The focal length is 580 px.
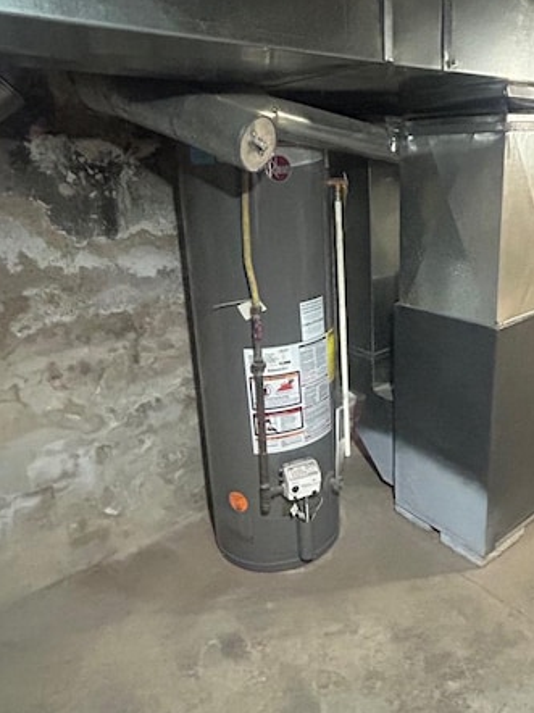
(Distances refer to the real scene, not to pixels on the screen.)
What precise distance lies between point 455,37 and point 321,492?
59.5 inches

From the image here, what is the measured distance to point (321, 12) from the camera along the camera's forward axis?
105 cm

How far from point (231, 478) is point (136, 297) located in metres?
0.72

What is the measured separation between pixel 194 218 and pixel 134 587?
4.29 feet

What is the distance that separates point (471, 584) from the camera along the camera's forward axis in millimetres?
1981

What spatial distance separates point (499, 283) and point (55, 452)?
62.4 inches

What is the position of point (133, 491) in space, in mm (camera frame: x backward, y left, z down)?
(-2320, 481, 502)

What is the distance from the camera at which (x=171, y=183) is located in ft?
6.95

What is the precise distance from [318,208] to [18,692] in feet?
5.51

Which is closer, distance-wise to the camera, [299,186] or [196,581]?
[299,186]

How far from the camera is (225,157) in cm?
141

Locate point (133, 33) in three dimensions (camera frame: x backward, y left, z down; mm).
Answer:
(-898, 195, -491)

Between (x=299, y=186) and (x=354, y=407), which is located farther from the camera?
(x=354, y=407)

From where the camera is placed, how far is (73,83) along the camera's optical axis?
70.2 inches

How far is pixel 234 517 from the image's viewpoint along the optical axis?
216 cm

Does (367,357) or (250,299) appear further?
(367,357)

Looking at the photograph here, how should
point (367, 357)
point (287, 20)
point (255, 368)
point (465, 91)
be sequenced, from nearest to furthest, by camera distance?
point (287, 20) < point (465, 91) < point (255, 368) < point (367, 357)

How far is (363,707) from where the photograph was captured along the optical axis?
1.62 meters

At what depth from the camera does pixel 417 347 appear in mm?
2078

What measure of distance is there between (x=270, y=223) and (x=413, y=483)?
121 centimetres

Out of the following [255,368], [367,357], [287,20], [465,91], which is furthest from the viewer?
[367,357]

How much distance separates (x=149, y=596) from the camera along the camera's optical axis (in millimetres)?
2138

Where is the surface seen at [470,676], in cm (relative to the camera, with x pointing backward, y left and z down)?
(-165, -60, 93)
